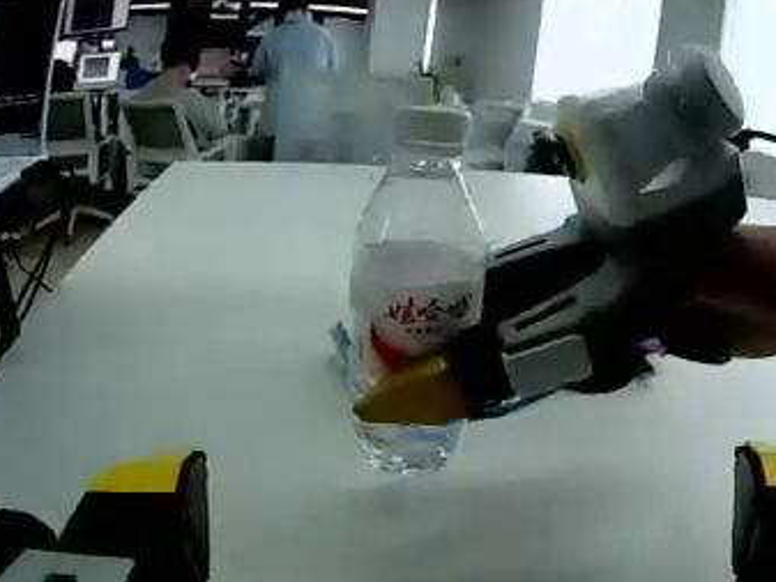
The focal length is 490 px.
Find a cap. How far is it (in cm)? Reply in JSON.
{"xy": [422, 125], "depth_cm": 18.3}
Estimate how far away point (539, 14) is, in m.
4.465
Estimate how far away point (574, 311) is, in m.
0.178
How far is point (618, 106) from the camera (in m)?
0.169
